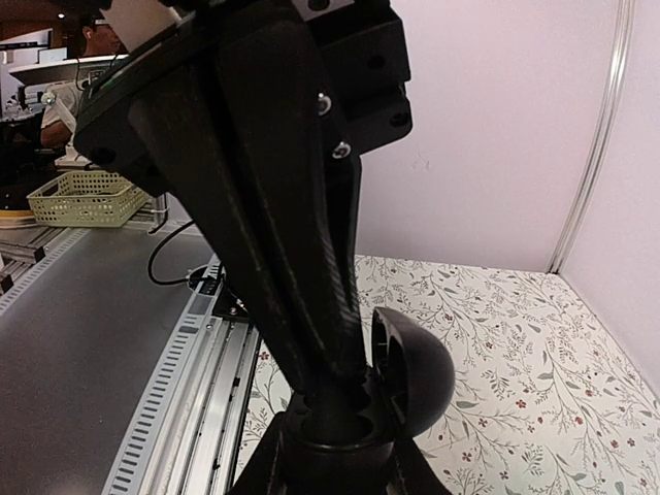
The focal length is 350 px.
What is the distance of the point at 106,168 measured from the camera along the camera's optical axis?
0.089m

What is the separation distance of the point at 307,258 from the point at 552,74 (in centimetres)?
82.9

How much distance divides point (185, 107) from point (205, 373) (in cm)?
42.5

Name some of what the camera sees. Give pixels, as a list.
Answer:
- open case [411, 375]

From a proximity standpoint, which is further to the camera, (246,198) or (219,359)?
(219,359)

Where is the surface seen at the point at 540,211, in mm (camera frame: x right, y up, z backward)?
(525, 85, -771)

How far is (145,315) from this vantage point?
1.632 feet

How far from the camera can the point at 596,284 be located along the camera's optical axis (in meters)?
0.670

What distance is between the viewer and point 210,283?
23.50 inches

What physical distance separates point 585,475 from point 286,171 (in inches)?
20.46

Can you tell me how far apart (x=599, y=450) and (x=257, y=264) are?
55.5 cm

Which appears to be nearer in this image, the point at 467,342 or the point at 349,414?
the point at 349,414

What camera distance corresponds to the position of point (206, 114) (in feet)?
0.219

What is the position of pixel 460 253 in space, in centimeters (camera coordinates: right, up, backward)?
(31.7, -1.8, -82.3)

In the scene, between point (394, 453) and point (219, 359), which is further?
point (219, 359)

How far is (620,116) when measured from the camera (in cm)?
59.6

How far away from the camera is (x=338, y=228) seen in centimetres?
9.7

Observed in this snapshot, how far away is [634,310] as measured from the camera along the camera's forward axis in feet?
1.749
